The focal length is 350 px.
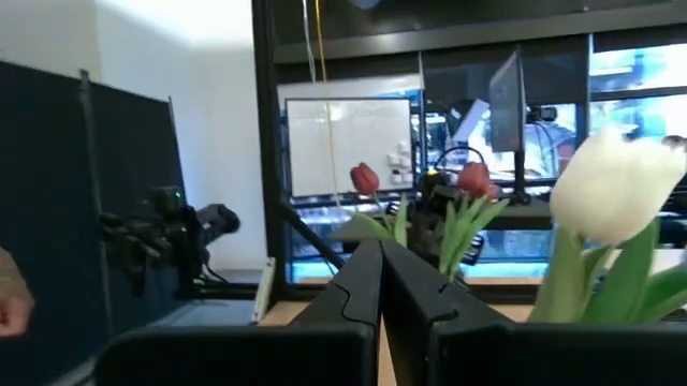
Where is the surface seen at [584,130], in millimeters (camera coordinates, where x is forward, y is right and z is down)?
(3476, 2363, -637)

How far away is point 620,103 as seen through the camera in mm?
3421

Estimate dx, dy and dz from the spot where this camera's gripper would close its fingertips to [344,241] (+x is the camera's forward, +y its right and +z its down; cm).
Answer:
(111.7, -3.1, 15.2)

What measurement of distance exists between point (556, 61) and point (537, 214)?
3.103m

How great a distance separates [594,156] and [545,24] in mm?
4024

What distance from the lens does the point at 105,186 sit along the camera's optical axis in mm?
2137

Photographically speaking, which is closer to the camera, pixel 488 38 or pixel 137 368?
pixel 137 368

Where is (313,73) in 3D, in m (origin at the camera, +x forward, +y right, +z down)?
(3.585, -0.369, -1.239)

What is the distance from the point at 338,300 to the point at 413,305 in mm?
15

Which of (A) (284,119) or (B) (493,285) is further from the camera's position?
(A) (284,119)

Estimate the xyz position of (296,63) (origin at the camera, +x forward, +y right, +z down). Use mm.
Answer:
(3569, -544, -1334)

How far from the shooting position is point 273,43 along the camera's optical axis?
0.799m

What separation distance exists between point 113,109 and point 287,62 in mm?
1799

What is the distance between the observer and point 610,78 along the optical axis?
340.7 centimetres

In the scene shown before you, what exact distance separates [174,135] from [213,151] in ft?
2.367

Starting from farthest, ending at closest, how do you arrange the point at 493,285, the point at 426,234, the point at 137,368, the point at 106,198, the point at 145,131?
1. the point at 145,131
2. the point at 106,198
3. the point at 493,285
4. the point at 426,234
5. the point at 137,368

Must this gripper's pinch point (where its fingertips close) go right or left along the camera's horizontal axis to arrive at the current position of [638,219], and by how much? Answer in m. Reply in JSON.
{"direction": "right", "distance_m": 0.100}

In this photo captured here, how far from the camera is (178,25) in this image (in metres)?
3.195

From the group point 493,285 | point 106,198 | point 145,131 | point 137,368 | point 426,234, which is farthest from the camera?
point 145,131

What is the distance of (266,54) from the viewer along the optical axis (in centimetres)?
78.3

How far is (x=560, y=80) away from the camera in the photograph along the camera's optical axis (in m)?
3.461

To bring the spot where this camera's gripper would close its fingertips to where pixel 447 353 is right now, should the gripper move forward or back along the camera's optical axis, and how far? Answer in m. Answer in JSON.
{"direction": "back", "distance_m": 0.058}

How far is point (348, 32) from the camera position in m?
3.518

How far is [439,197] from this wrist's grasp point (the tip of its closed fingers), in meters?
0.536

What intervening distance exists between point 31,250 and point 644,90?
4946 millimetres

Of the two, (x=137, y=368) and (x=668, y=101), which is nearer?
(x=137, y=368)

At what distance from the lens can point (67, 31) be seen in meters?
2.444
